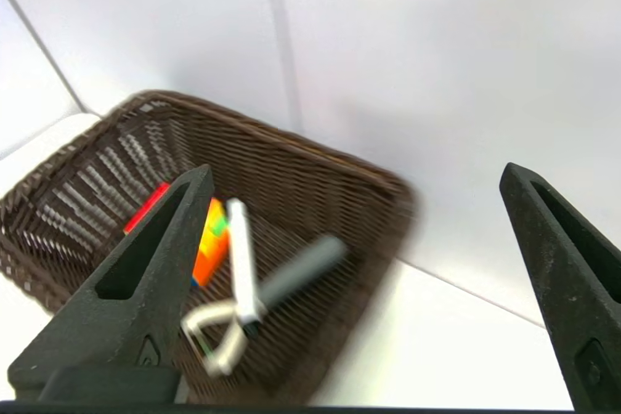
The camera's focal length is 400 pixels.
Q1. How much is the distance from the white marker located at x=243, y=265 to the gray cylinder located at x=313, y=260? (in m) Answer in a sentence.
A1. That's roughly 0.060 metres.

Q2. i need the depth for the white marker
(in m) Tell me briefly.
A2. Roughly 0.339 metres.

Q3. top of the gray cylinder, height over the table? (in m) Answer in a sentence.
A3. It reaches 0.034 metres.

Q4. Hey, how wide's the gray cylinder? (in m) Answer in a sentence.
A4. It measures about 0.026 metres.

